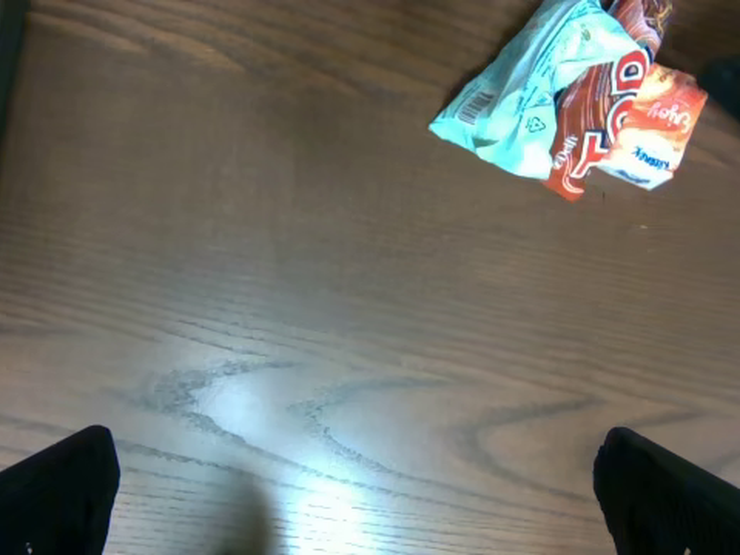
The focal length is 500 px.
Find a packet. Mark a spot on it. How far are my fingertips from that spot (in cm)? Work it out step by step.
Where the fingertips would meet: at (350, 455), depth: about 9.5 cm
Packet: at (645, 156), depth: about 31.4 cm
Forward = object depth - fingertip depth = 31.4 - 9.5 = 21.9 cm
Right of the fingertips: about 18.4 cm
Down from the fingertips: about -11.1 cm
Straight-line distance = sqrt(forward^2 + right^2 + down^2) = sqrt(21.9^2 + 18.4^2 + (-11.1)^2) = 30.7 cm
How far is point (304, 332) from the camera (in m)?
0.34
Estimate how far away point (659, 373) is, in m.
0.36
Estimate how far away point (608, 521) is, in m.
0.09
